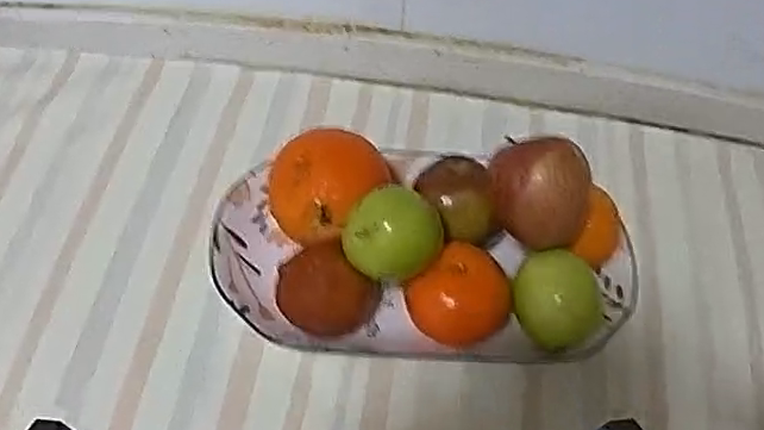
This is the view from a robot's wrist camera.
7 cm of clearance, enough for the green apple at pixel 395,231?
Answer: yes
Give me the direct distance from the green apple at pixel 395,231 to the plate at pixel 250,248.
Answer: 12.2 cm
